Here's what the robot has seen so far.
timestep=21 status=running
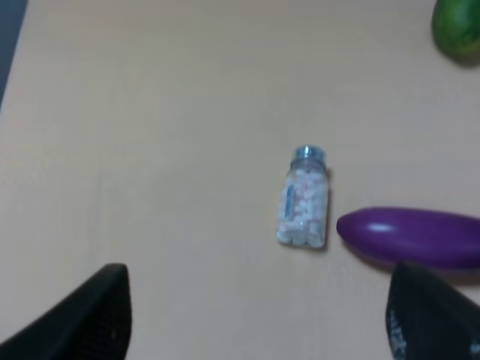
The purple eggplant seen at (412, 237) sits 354 millimetres from the camera.
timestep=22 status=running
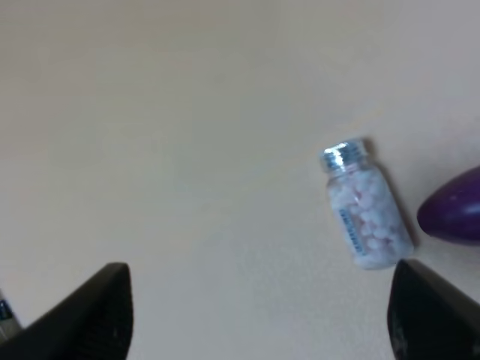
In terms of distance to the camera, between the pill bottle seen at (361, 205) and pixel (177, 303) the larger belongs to pixel (177, 303).
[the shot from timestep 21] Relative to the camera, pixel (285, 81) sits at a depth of 488 millimetres.
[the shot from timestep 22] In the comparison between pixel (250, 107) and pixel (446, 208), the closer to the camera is pixel (446, 208).
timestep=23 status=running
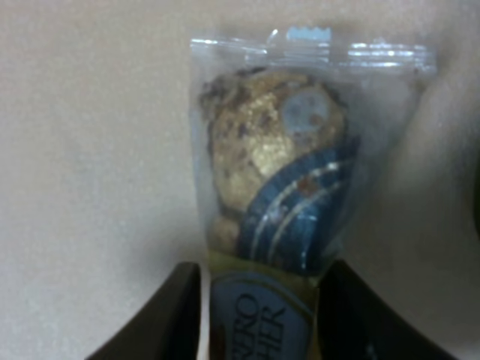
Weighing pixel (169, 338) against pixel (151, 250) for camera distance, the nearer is pixel (169, 338).
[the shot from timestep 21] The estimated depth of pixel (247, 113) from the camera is 467 millimetres.
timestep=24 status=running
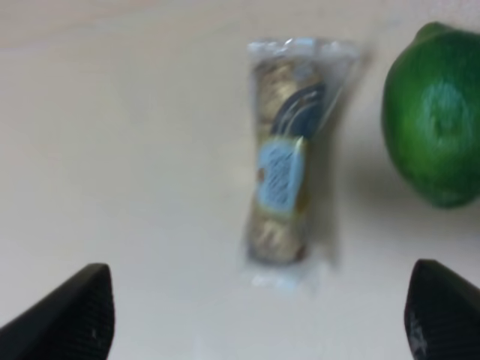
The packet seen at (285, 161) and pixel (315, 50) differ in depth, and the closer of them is the packet seen at (285, 161).
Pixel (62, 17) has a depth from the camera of 270 millimetres.
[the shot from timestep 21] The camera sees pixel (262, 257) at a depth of 389 millimetres.
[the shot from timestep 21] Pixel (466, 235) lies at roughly 350 millimetres from the camera.
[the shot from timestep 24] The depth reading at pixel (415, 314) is 105 millimetres.
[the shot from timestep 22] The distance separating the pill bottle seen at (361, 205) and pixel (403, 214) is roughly 38 millimetres.
